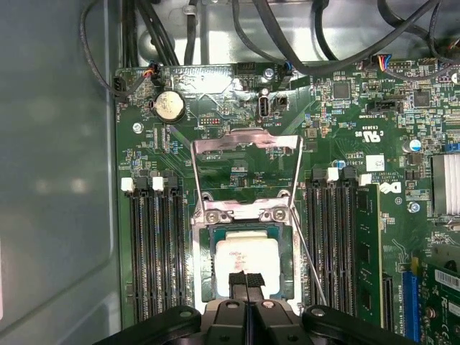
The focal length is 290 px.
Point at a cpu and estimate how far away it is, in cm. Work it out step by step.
Pixel: (248, 255)
Endpoints: (214, 267), (279, 267)
Span in pixels = 279 - 214 = 65 px
Actual span ~ 4.5 cm
Depth = focal length * actual span / span in pixels = 290 * 4.5 / 65 = 20.1 cm
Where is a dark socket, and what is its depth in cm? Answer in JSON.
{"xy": [213, 246], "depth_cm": 19.9}
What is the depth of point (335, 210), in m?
0.201
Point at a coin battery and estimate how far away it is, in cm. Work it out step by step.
Pixel: (169, 105)
Endpoints: (159, 94), (181, 118)
Span in pixels = sqrt((181 - 159)**2 + (118 - 94)**2) = 33 px
Actual span ~ 2.3 cm
Depth = focal length * actual span / span in pixels = 290 * 2.3 / 33 = 20.2 cm
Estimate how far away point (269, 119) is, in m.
0.204
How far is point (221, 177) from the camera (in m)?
0.204
